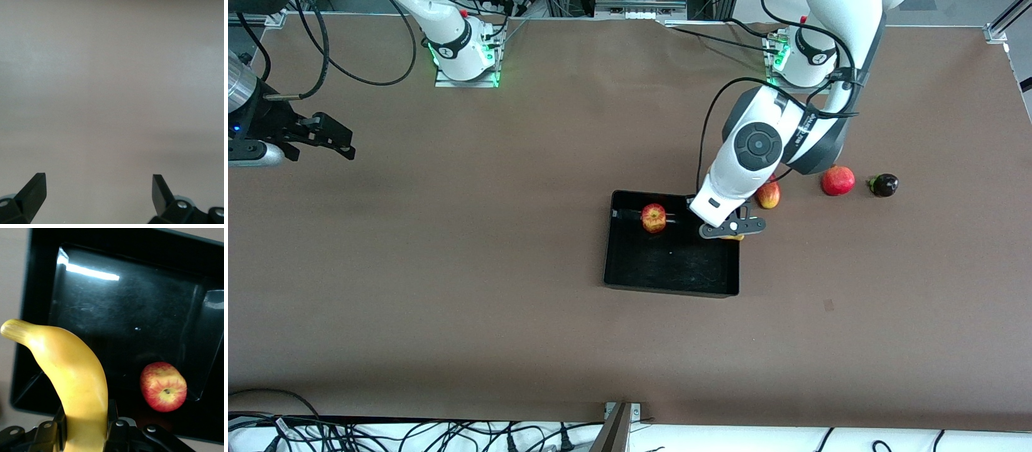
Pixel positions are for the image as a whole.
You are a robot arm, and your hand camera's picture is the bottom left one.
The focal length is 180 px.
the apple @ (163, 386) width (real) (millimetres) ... 69
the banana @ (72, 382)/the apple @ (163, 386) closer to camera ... banana
